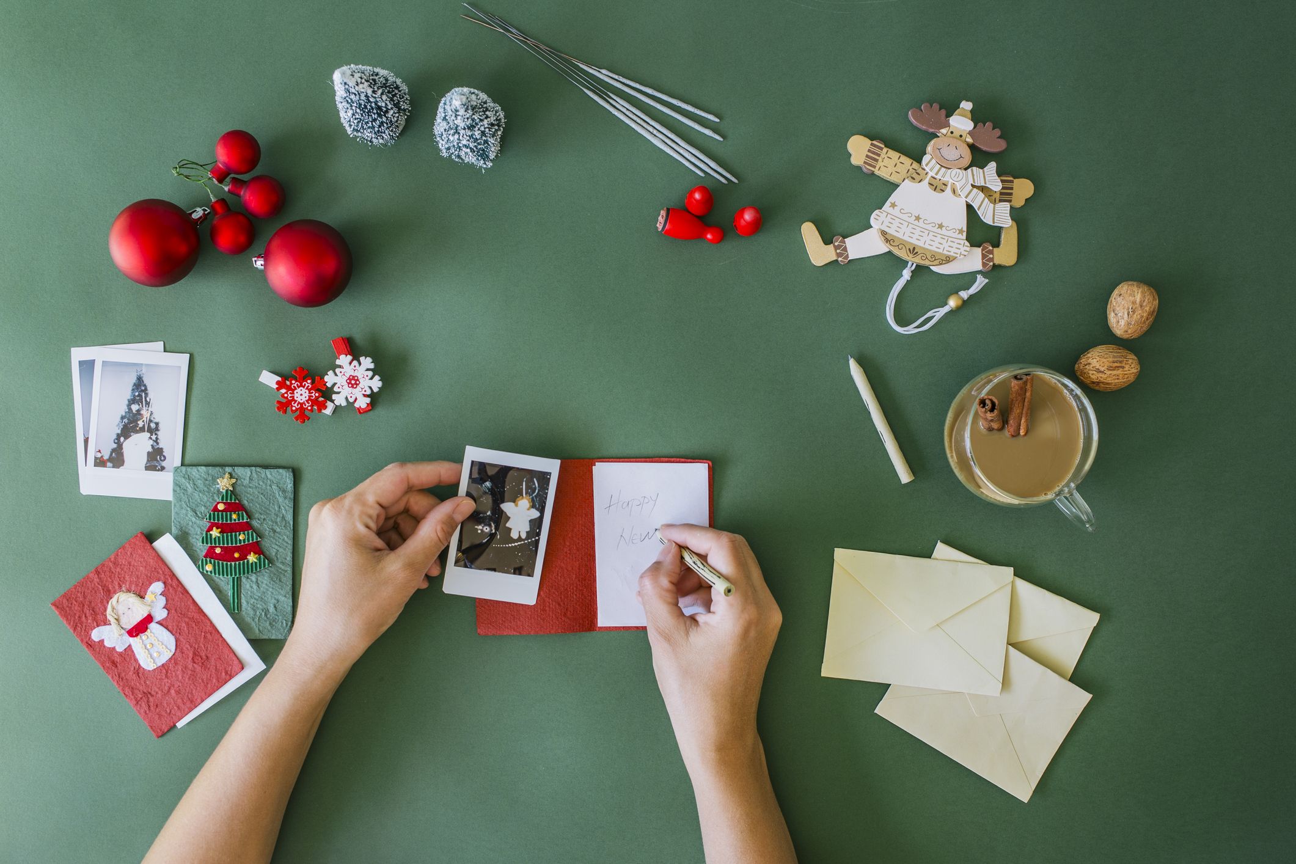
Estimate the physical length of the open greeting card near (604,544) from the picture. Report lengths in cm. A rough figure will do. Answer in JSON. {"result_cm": 15}
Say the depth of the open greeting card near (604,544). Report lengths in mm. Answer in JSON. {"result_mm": 491}
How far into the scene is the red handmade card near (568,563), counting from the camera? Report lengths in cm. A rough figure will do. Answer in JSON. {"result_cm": 49}
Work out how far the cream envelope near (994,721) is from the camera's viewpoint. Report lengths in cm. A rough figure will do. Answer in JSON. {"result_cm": 49}
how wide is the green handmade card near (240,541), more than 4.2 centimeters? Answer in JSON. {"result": true}
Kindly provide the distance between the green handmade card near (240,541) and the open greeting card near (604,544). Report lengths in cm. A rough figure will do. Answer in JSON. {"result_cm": 22}
